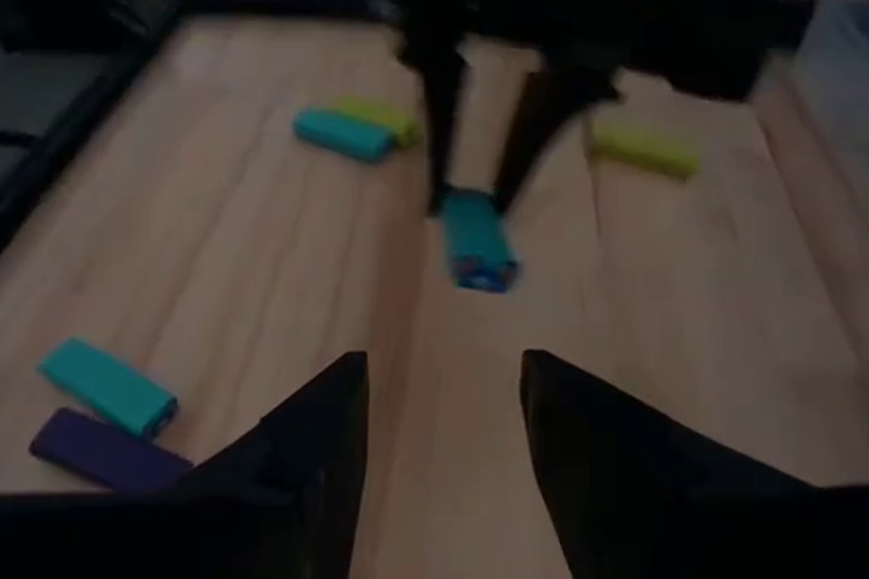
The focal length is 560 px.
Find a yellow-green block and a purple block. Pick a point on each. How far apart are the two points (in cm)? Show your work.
Yellow-green block: at (620, 145), depth ≈ 40.7 cm
Purple block: at (90, 447), depth ≈ 26.0 cm
Offset in the image plane ≈ 35.6 cm
Depth offset = 40.7 - 26.0 = 14.7 cm
Total distance = √(offset in the image plane² + depth offset²) = √(35.6² + 14.7²) = 38.5 cm
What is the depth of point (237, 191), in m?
0.393
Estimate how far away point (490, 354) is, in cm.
30.6
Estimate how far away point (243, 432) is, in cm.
27.9
